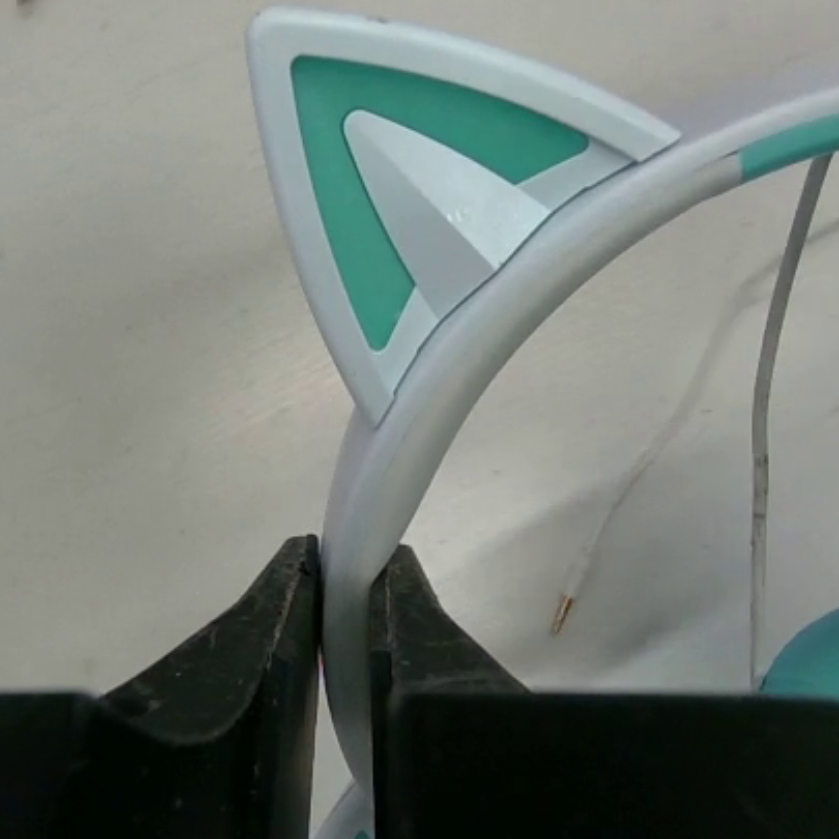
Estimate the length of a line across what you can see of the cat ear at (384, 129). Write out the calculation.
Physical span ≈ 4.1 cm
Edges: (273, 11), (506, 258)
Span in pixels = √((506 − 273)² + (258 − 11)²) = 340 px
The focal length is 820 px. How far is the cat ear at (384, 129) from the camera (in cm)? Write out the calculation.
Distance = focal length × physical span ÷ span in pixels = 820 × 4.1 ÷ 340 = 9.9 cm
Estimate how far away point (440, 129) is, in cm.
10.0
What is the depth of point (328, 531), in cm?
12.7
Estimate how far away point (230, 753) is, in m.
0.063
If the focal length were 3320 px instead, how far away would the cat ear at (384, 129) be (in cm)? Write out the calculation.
Distance = focal length × physical span ÷ span in pixels = 3320 × 4.1 ÷ 340 = 40.0 cm
